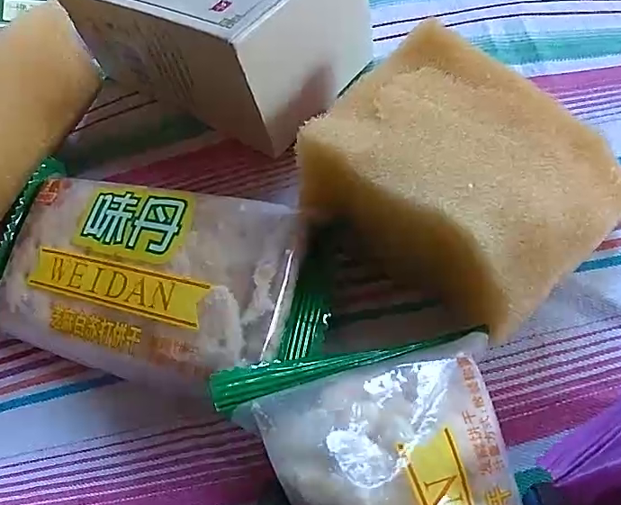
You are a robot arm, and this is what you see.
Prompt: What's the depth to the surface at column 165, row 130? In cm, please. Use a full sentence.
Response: The surface at column 165, row 130 appears at a camera distance of 18.6 cm.

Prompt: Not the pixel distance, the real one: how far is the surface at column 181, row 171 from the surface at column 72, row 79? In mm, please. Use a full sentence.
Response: The direct distance between the surface at column 181, row 171 and the surface at column 72, row 79 works out to 48 mm.

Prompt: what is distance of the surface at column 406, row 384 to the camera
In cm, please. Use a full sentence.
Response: The estimated depth of the surface at column 406, row 384 from the camera is 10.2 cm.

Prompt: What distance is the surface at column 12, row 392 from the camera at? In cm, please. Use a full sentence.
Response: The camera sees the surface at column 12, row 392 at a depth of 15.2 cm.

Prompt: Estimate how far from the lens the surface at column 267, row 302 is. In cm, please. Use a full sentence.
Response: Measured from the camera, the surface at column 267, row 302 is 12.7 cm away.

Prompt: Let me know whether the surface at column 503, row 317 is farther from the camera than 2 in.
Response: yes

